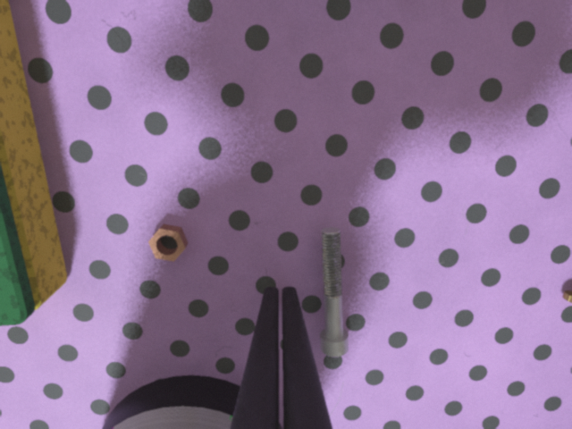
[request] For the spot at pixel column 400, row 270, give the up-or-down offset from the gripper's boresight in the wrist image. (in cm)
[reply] 0.7cm up.
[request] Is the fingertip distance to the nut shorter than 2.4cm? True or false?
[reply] False.
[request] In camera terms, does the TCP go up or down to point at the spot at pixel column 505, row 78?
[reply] Up.
